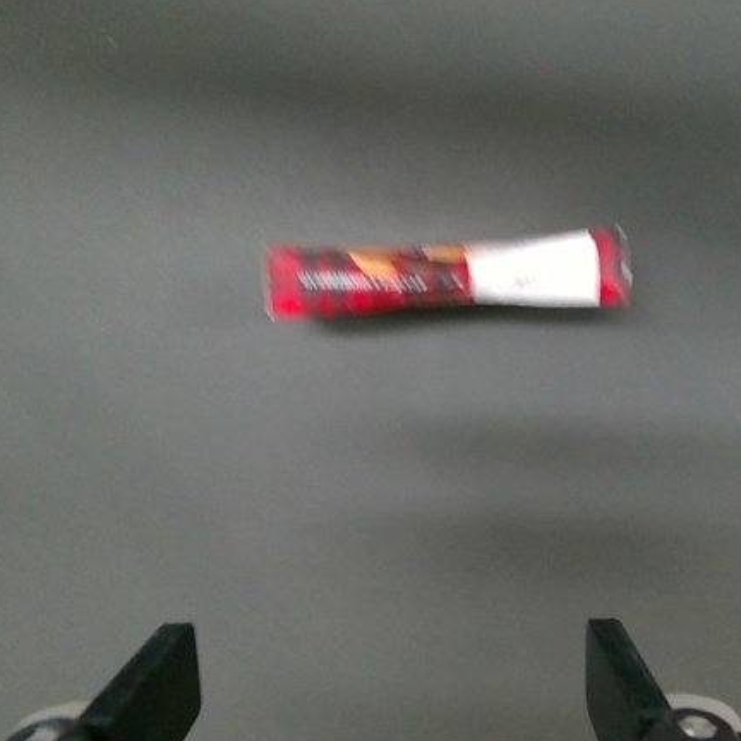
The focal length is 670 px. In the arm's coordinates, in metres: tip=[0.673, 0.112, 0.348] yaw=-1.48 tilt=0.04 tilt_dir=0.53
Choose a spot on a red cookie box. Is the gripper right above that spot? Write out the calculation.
Red cookie box: pixel (448, 277)
Going straight down, the gripper lands at: (425, 425)
Gap right in the picture ≈ 0.018 m
Gap up in the picture ≈ 0.102 m
Picture right, in the arm's axes = (cos(yaw), sin(yaw)) = (cos(-1.48), sin(-1.48)) = (0.091, -0.996)
Picture up, in the arm's axes = (-sin(yaw), cos(yaw)) = (0.996, 0.091)
Move = gap right · picture right + gap up · picture up = 0.018 · (0.091, -0.996) + 0.102 · (0.996, 0.091) = (0.103, -0.009) m
New position = tip + move = (0.673, 0.112) + (0.103, -0.009) = (0.776, 0.103) m
Distance to move = √(0.103² + (-0.009)²) = 0.103 m
Lined up (within 0.02 m)? 0.103 ≥ 0.02, so no
